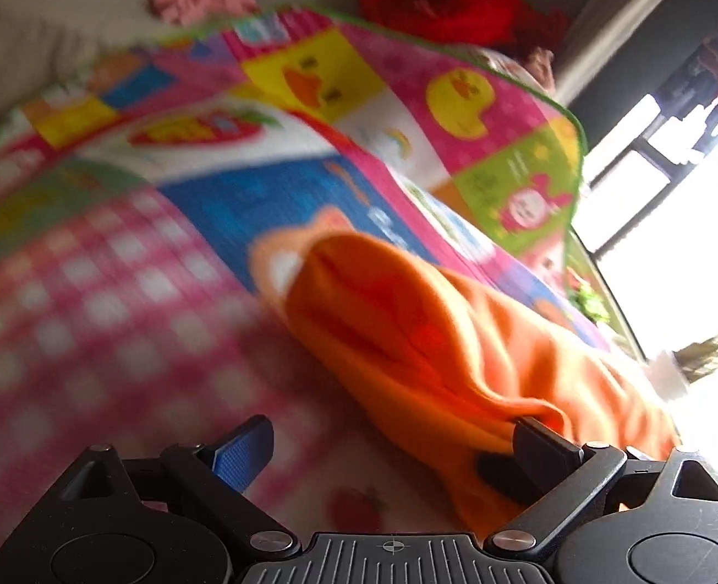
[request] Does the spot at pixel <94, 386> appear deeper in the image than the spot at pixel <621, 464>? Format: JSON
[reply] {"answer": true}
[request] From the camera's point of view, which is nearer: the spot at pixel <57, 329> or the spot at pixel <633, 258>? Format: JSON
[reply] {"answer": "spot at pixel <57, 329>"}
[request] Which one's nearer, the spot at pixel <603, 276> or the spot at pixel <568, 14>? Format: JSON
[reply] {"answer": "spot at pixel <568, 14>"}
